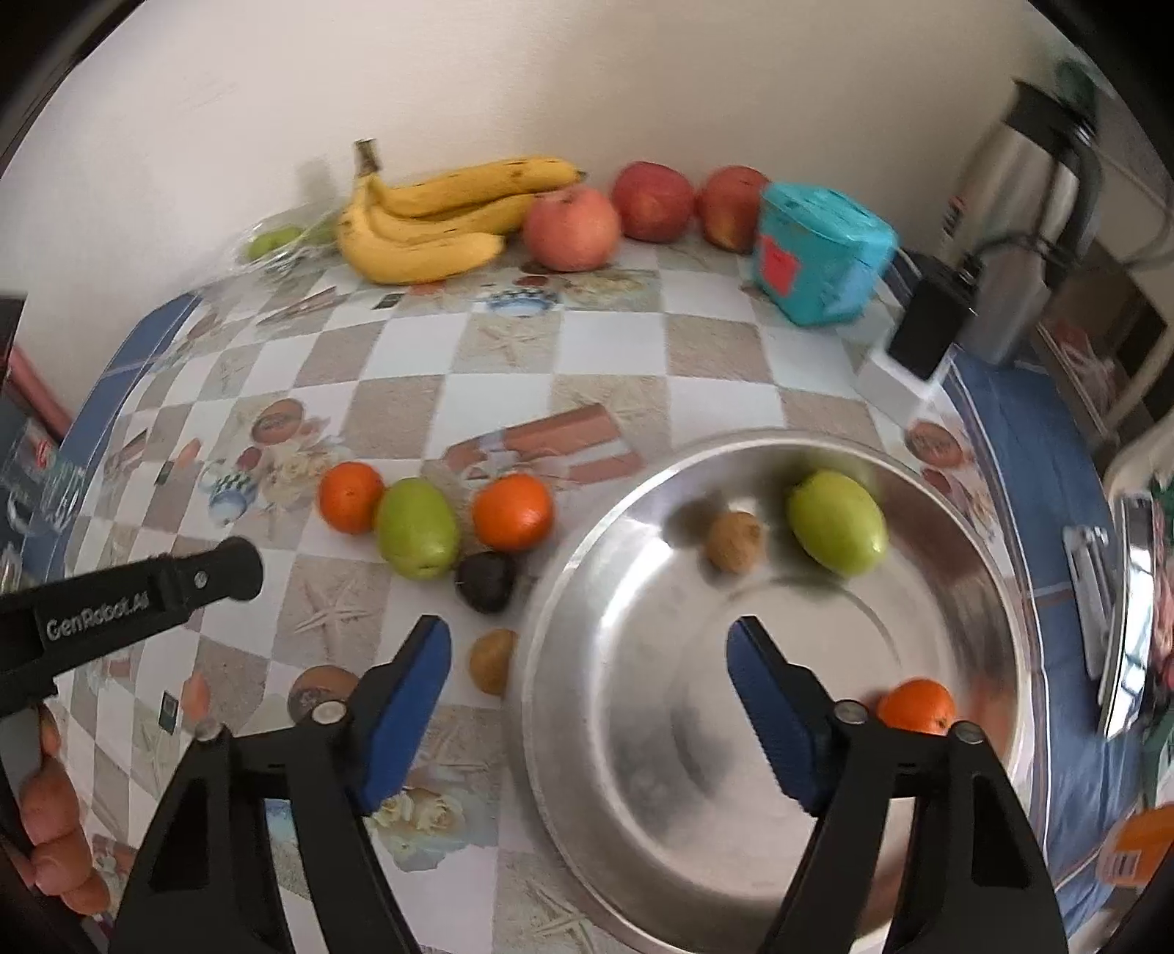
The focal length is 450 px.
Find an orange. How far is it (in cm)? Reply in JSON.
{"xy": [918, 707], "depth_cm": 12.9}
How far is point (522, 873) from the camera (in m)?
0.134
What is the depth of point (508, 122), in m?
0.307
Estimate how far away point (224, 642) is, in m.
0.184
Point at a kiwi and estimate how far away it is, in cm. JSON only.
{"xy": [736, 541], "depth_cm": 17.8}
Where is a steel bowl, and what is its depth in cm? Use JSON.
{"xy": [734, 771], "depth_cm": 15.2}
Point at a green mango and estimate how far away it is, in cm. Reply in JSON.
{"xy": [837, 522], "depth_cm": 16.7}
